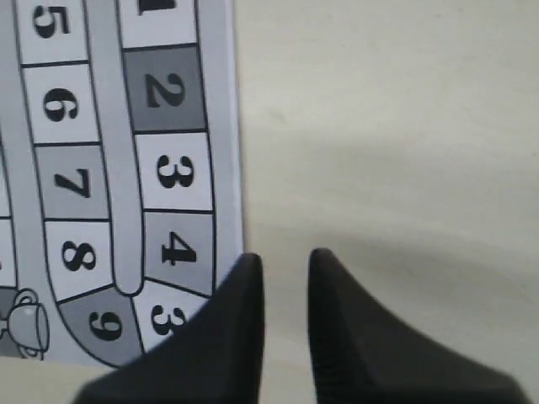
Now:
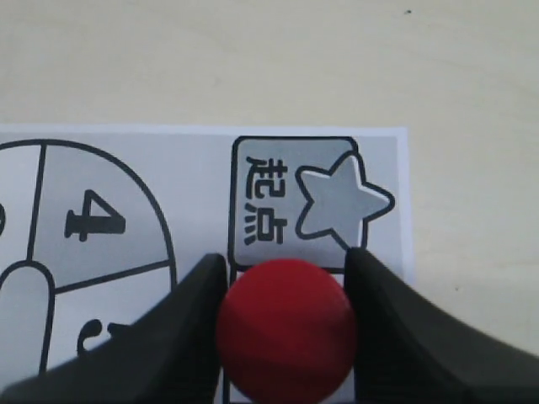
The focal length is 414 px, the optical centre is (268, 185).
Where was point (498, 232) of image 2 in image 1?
out of view
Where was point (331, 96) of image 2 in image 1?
out of view
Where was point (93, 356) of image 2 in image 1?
on the gripper
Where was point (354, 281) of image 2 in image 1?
on the gripper
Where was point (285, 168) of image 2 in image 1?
out of view
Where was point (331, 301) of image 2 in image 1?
moved
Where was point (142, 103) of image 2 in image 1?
out of view
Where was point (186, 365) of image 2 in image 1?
on the gripper
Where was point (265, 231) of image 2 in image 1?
out of view
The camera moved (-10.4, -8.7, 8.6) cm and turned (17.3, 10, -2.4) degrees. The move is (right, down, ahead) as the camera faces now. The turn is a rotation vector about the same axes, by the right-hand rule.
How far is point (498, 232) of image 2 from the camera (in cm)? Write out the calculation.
In image 1: out of view, so can't triangulate
Depth ≈ 15.6 cm
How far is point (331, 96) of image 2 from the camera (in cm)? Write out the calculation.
In image 1: out of view, so can't triangulate
Depth ≈ 16.9 cm
